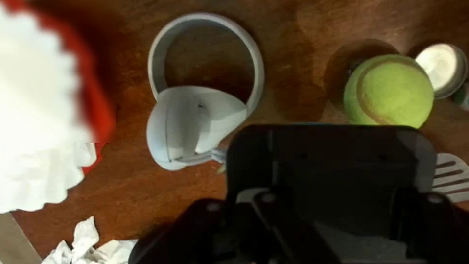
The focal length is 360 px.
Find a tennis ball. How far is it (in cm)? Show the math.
Pixel: (388, 90)
Edge pixels: (345, 87), (433, 93)
Span in pixels = √((433 - 345)² + (93 - 87)²) = 88 px
Physical span ≈ 6.1 cm
Depth = focal length × physical span / span in pixels = 360 × 6.1 / 88 = 25.0 cm
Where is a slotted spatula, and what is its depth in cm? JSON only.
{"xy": [458, 182], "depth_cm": 29.4}
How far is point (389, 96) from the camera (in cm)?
23.8
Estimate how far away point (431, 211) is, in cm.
11.5
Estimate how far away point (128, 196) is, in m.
0.360
